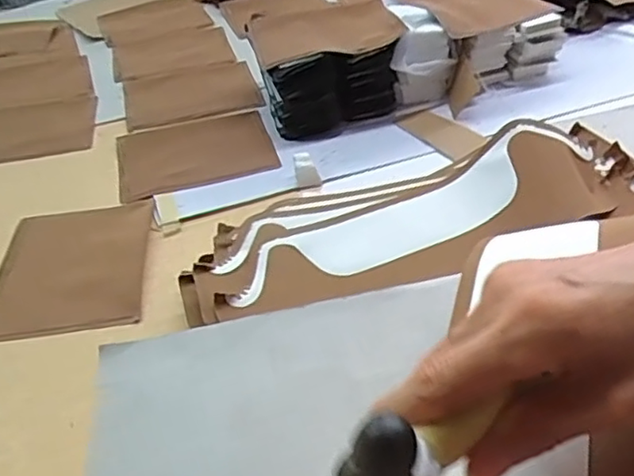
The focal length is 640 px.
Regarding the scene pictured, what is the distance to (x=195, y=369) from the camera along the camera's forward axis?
0.337m

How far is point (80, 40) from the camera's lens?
112.1cm

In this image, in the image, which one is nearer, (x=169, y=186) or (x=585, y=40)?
(x=169, y=186)

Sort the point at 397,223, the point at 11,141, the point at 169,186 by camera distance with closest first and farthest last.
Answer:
1. the point at 397,223
2. the point at 169,186
3. the point at 11,141

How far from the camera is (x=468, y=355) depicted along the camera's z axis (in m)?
0.215

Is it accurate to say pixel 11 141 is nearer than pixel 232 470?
No

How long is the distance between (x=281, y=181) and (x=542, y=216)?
280 mm

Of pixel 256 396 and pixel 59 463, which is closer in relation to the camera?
pixel 256 396

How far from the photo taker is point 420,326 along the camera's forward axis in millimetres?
341

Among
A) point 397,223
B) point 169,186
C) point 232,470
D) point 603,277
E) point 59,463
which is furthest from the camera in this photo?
point 169,186

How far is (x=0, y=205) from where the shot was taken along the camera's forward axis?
717mm

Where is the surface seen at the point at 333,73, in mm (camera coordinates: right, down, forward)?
(20, -194, 752)

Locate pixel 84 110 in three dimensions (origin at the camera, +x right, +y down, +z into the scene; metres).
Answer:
(-0.324, -0.177, 0.890)

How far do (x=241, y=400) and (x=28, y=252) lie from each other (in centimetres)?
42.0

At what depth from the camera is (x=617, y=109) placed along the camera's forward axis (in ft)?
2.527

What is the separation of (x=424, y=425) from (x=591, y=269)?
0.080 metres

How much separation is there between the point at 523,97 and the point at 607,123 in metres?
0.113

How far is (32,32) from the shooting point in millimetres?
1138

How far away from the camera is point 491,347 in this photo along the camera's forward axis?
0.211m

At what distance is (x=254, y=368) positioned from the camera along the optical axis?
33.1 centimetres

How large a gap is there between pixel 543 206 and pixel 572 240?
223 millimetres

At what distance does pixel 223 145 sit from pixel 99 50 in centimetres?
44.2

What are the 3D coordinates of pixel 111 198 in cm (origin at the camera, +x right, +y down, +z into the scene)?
(-23.2, -4.4, 71.8)
